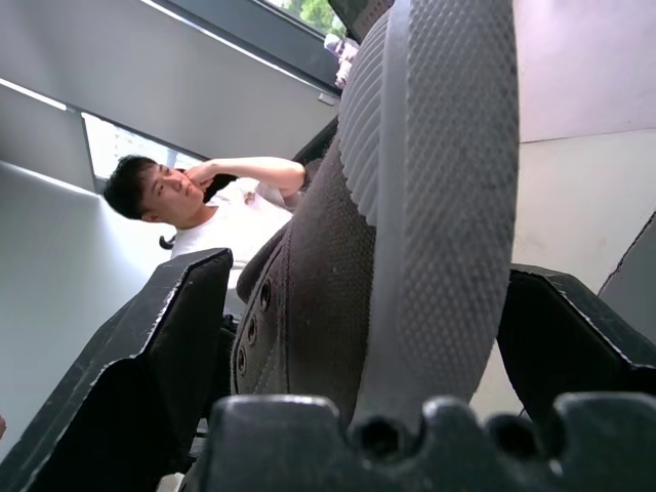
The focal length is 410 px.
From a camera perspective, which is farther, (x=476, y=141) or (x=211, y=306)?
(x=211, y=306)

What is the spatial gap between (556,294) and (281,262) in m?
0.069

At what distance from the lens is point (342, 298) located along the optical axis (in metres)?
0.087

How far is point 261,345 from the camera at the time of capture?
12.1 centimetres

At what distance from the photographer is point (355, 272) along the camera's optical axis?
0.083 m

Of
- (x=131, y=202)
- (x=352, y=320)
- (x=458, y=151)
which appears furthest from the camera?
(x=131, y=202)

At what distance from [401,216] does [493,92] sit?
25mm

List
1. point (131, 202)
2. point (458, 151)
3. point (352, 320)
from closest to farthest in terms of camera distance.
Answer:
1. point (458, 151)
2. point (352, 320)
3. point (131, 202)

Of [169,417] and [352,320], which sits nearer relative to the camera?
[169,417]

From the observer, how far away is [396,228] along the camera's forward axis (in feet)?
0.204

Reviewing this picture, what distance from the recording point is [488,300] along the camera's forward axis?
0.064 meters

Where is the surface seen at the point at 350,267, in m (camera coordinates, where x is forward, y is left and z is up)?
(0.084, -0.006, -0.004)

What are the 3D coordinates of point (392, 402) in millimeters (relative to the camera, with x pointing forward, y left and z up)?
(68, -12, -26)

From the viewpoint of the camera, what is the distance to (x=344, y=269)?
86 millimetres

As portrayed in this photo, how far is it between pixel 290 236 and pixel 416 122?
0.186 feet

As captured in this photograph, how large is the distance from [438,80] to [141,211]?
101.8 cm

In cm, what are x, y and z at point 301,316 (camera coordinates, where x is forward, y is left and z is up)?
(10.2, 0.5, -1.8)

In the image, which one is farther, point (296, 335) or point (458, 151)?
point (296, 335)

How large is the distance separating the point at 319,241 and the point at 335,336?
2.2 cm

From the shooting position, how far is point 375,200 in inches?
2.78

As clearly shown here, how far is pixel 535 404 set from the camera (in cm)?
7.8

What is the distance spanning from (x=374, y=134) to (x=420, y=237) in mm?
22

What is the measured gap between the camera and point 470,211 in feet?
0.213
